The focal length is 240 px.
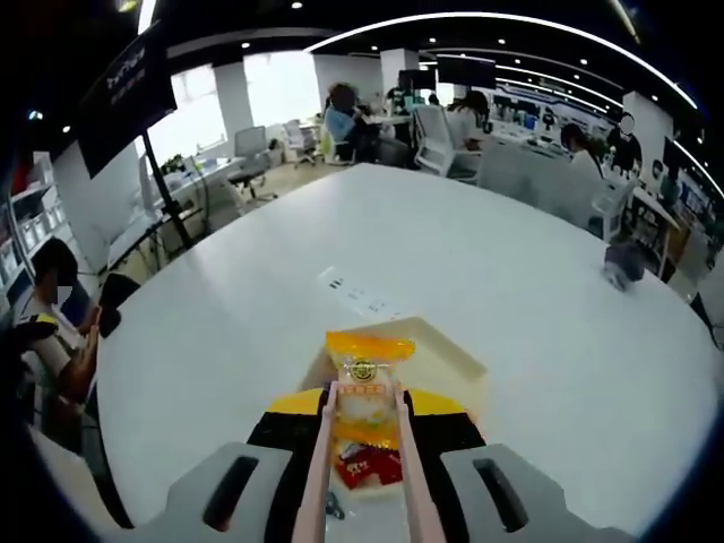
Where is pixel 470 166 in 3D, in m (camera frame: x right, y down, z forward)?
(0.763, -0.837, 1.514)

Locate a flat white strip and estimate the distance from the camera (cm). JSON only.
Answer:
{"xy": [362, 296], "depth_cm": 38.0}

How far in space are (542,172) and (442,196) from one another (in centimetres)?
39.2

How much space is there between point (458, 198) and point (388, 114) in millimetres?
3807

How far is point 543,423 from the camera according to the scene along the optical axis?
19.1cm

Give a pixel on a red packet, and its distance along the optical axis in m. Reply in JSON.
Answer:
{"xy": [364, 464], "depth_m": 0.183}

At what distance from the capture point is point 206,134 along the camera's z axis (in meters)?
2.986

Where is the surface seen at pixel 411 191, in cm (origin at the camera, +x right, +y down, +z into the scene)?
(13.3, -26.5, 67.8)

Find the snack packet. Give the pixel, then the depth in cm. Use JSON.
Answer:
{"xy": [364, 379], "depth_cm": 11.6}

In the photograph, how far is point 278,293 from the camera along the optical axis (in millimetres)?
400

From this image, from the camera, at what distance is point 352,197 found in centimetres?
67.8

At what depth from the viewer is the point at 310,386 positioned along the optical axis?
244 mm

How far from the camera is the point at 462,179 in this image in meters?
1.562

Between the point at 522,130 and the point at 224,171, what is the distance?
5.278 metres

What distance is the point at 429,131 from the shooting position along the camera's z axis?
1.560 m

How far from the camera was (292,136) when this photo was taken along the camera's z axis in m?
3.576

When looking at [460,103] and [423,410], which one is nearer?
[423,410]

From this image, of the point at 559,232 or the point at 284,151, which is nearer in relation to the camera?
the point at 559,232

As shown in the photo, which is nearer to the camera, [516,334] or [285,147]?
[516,334]

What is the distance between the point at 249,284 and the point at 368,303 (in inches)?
9.40
